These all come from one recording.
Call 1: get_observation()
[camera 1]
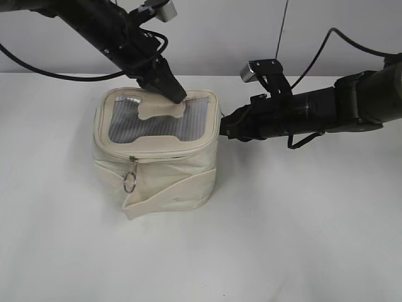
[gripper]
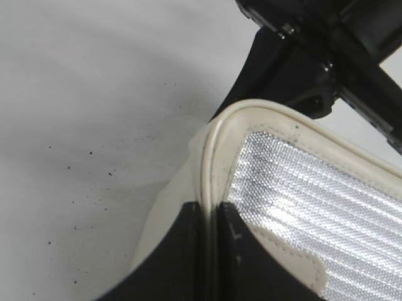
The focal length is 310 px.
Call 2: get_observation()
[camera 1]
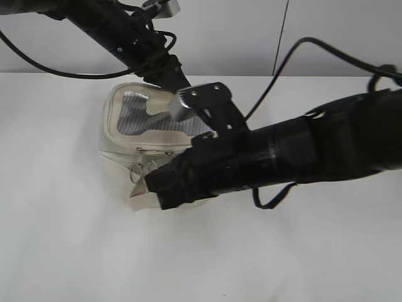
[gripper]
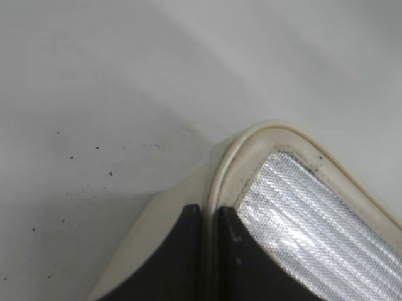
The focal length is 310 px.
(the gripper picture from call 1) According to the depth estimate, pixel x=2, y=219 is 22 cm from the camera.
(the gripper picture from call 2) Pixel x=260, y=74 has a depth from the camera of 24 cm.
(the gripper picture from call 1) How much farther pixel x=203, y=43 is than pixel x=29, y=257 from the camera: 6 cm.
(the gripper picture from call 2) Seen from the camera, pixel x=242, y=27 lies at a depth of 24 cm.
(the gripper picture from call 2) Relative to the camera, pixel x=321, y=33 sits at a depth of 27 cm.
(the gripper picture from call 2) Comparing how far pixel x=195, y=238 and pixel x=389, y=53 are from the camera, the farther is pixel x=389, y=53.
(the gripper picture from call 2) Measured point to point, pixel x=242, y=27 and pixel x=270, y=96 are 6 cm apart.
